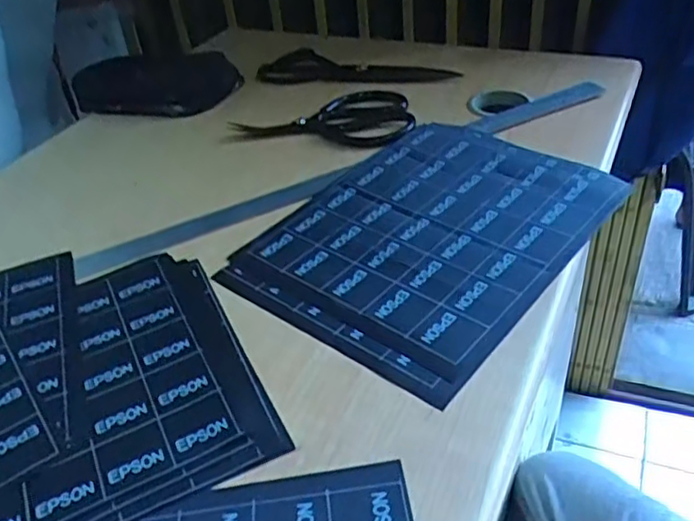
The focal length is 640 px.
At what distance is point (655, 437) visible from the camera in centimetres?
115.2

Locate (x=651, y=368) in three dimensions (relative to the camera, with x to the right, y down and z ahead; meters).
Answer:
(0.634, 0.225, 1.336)

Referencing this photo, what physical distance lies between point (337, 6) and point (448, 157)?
61.3cm

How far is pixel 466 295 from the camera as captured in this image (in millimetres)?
452

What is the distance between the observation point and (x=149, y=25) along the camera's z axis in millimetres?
1172

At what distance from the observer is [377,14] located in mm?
1071

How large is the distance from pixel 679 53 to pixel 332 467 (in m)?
0.597

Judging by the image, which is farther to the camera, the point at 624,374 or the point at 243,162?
the point at 624,374

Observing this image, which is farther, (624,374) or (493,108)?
(624,374)

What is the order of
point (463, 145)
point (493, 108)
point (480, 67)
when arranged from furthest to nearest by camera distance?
1. point (480, 67)
2. point (493, 108)
3. point (463, 145)

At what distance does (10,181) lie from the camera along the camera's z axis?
71.5cm

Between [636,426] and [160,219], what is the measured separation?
3.385 feet

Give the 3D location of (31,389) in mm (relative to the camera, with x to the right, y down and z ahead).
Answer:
(-208, 86, 424)

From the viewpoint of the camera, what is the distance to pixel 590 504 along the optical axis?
637mm

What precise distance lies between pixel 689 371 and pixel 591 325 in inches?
12.14

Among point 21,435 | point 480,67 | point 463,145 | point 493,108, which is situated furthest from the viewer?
point 480,67

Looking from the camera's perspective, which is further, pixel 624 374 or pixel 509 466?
pixel 624 374

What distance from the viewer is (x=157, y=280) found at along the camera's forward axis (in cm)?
50.1

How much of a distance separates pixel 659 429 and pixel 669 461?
0.186ft

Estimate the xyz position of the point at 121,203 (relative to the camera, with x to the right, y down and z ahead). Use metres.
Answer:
(-0.220, -0.056, 0.629)

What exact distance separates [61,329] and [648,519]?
0.528 metres

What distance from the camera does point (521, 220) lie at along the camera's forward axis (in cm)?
51.1

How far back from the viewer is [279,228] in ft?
1.784
